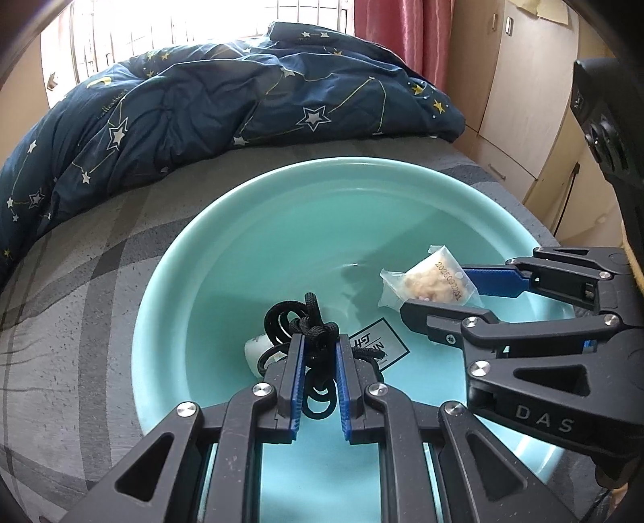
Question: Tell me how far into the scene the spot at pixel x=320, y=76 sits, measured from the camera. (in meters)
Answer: 0.328 m.

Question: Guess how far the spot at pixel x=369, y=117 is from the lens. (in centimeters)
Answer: 37.0 cm.

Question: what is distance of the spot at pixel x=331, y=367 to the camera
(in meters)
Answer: 0.119 m.

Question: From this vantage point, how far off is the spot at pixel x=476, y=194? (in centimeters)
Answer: 16.4 cm.

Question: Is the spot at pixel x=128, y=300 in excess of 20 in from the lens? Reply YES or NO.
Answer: NO.

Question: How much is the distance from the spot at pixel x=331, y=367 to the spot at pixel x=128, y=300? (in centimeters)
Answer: 23.3 cm.

